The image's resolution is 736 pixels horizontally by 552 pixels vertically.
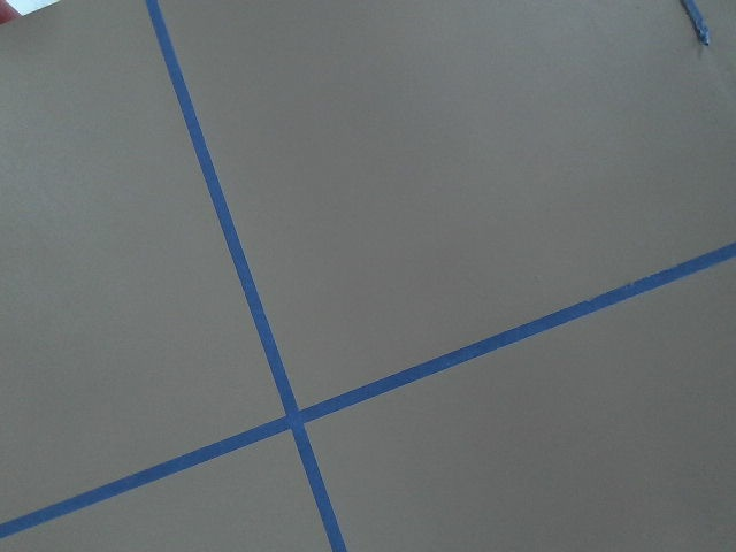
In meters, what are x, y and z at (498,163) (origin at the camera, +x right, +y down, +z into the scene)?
(0.101, -0.089, 0.415)

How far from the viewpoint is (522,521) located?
1.246ft

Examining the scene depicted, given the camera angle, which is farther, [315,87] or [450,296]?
[315,87]

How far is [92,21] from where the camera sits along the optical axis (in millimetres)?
455

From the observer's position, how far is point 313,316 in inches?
16.08

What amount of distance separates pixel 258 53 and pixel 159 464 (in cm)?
33.4

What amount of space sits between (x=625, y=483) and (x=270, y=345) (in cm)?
27.5

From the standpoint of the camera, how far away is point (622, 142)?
0.41 m

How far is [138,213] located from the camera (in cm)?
42.9

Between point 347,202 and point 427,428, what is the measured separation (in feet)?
0.59

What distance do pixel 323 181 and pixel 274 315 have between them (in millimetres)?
112

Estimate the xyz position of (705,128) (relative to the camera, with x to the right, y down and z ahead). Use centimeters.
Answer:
(25.8, -11.6, 40.9)

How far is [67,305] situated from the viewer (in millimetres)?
422

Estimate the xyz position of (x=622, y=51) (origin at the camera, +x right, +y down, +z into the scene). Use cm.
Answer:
(20.0, -18.0, 42.1)

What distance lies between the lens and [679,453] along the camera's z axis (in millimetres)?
379

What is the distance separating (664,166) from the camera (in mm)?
407

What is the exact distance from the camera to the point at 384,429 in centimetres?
39.4

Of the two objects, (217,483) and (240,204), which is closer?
(217,483)

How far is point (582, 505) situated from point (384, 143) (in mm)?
305

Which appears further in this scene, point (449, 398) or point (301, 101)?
point (301, 101)

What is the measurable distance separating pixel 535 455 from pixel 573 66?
30.1 cm
